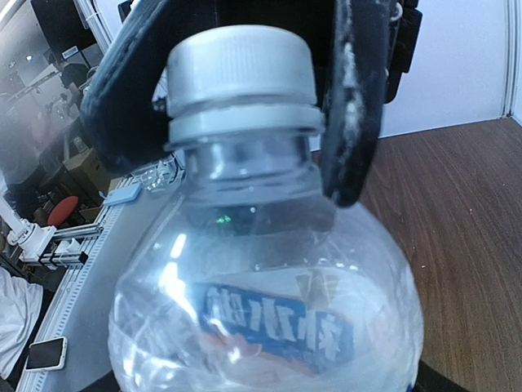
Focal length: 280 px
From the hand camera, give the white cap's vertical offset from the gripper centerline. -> Up 8.7 centimeters
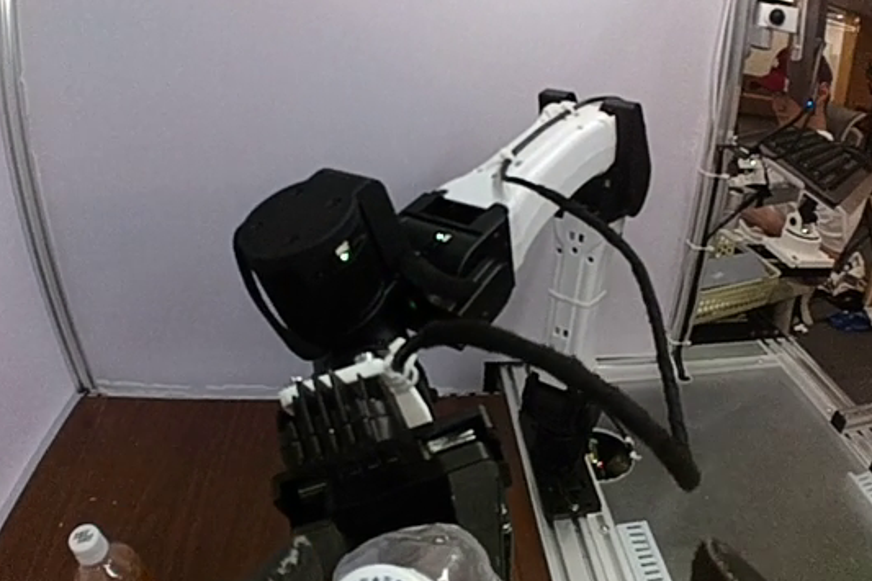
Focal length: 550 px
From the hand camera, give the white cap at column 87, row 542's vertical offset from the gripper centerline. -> Down 22.1 centimeters
